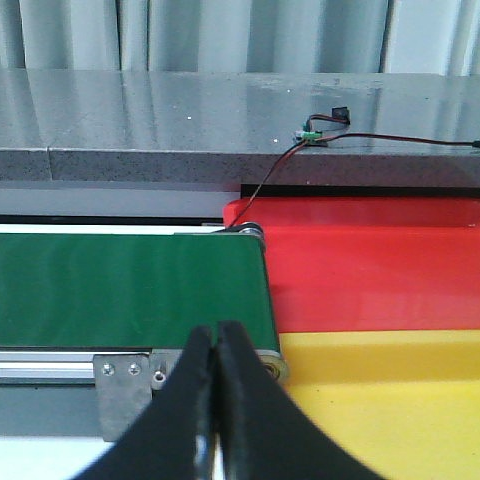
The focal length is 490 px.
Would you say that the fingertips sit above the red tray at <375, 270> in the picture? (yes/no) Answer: No.
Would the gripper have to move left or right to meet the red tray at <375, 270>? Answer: Right!
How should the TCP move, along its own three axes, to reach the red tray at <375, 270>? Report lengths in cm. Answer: 16.1 cm to the right, 14.7 cm down, 36.2 cm forward.
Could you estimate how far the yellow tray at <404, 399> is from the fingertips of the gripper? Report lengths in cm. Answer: Roughly 27.8 cm.
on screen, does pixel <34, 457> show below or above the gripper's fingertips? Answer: Below.
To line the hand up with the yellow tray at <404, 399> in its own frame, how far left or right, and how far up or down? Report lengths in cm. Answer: 13.0 cm to the right, 16.2 cm down.
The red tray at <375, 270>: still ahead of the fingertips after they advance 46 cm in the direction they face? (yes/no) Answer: no
